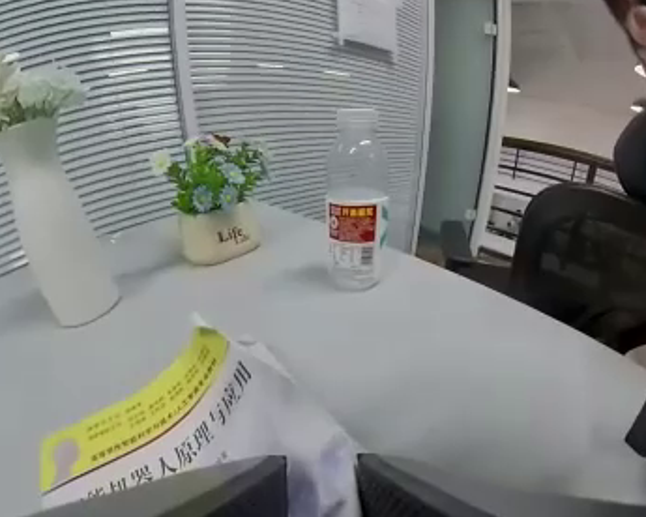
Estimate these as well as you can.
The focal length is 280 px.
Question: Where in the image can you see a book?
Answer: <161, 413>

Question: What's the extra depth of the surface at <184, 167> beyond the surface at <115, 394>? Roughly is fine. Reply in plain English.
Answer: Approximately 18 cm.

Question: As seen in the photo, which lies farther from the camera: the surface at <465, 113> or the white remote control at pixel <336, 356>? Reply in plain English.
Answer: I don't see any white remote control in this image.

